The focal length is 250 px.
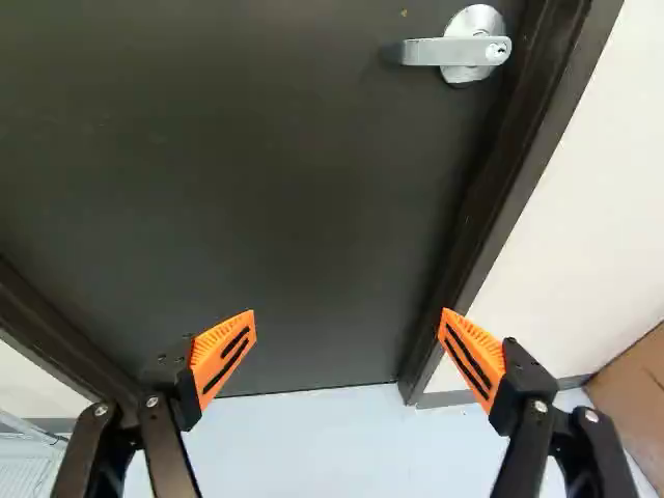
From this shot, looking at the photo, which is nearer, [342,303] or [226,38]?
[226,38]

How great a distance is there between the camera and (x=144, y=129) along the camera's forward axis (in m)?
0.35

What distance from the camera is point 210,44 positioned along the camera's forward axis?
0.30 m

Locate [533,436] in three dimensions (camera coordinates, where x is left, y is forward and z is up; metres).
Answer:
(-0.073, 0.091, -0.067)

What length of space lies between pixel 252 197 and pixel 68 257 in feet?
1.28

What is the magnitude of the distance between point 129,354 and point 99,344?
72 mm

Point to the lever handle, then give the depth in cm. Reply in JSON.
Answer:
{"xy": [457, 50], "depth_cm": 26.7}

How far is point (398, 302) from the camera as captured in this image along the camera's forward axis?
0.64m

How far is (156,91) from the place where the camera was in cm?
32.4

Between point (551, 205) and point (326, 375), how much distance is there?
2.528 ft

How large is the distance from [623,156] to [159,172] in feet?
2.36

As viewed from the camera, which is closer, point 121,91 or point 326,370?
point 121,91

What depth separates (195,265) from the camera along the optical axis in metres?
0.51

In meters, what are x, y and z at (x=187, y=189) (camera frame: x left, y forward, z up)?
(0.252, 0.408, 0.116)

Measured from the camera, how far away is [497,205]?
39.0cm

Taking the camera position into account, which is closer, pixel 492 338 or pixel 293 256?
pixel 492 338

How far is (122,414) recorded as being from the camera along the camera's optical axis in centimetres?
10.3

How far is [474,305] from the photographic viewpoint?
556 mm
